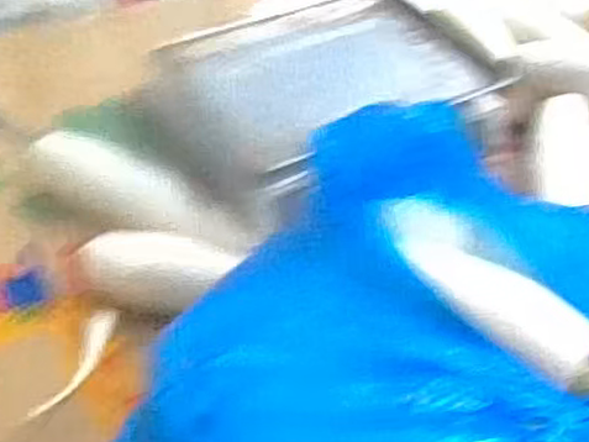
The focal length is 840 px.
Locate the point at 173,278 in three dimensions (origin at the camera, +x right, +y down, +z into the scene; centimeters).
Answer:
(-11.2, 5.3, 78.9)

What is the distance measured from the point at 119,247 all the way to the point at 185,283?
71mm

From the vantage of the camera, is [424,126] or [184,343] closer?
[184,343]

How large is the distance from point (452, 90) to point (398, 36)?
10.5cm

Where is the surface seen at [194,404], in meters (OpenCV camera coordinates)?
(-0.051, 0.094, 0.434)

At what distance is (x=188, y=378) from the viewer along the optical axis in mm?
449

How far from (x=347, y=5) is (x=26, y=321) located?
53.4 centimetres

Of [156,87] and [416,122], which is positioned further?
[156,87]

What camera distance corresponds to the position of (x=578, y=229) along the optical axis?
22.09 inches

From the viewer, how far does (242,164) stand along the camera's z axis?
2.925 ft

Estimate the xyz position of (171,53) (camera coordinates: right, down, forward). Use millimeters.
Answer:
(-139, -189, 967)

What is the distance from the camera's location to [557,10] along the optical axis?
1.152 metres

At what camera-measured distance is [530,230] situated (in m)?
0.565

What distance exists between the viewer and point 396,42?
98.6cm

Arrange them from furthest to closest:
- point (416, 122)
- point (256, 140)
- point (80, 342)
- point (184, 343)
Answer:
point (256, 140)
point (80, 342)
point (416, 122)
point (184, 343)

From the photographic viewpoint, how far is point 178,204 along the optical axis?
2.945ft

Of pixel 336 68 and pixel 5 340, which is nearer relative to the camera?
pixel 5 340

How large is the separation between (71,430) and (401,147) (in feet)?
1.190

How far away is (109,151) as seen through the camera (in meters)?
0.950

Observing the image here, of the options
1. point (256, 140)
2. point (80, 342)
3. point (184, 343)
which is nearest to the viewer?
point (184, 343)

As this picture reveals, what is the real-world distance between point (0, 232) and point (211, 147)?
23.3 centimetres

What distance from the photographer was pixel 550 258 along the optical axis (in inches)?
21.27

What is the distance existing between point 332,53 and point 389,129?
41.4 centimetres
